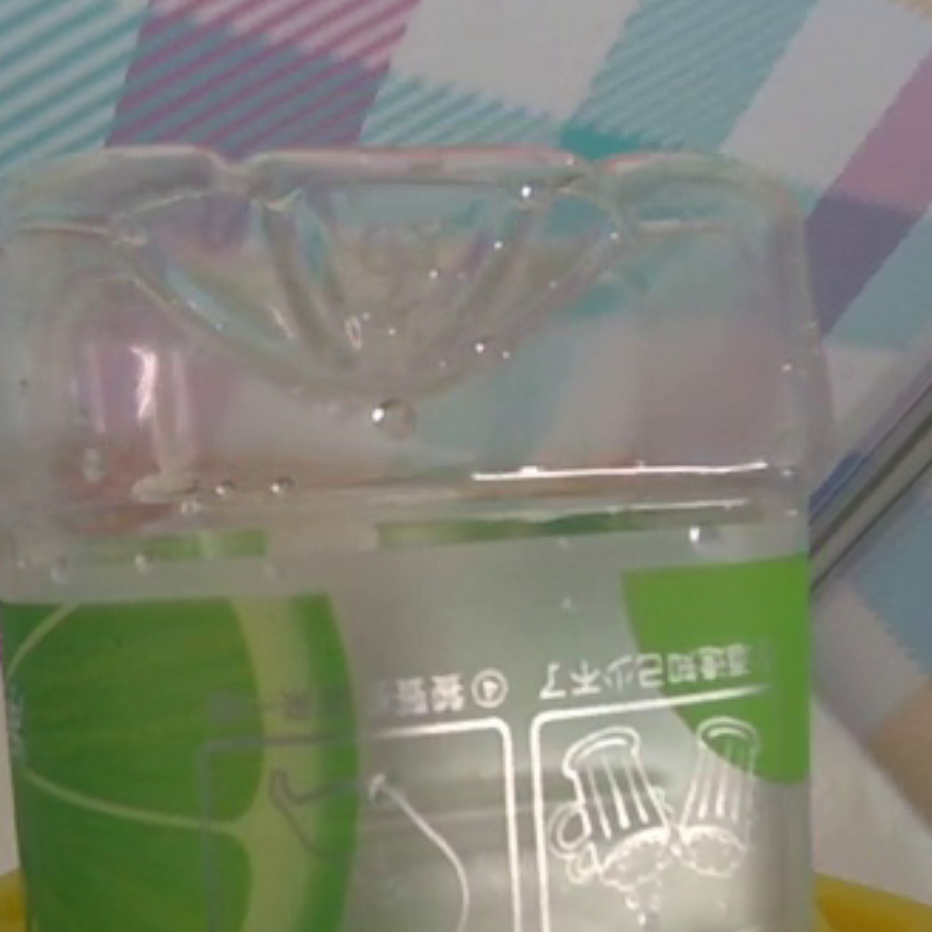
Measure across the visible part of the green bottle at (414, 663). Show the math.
Physical size ≈ 4.6 cm
Opposite edges: (4, 663), (808, 663)
Size in the image = 808 − 4 = 804 px
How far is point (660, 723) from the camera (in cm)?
6.1
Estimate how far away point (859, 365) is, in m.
0.693
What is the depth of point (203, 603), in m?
0.057
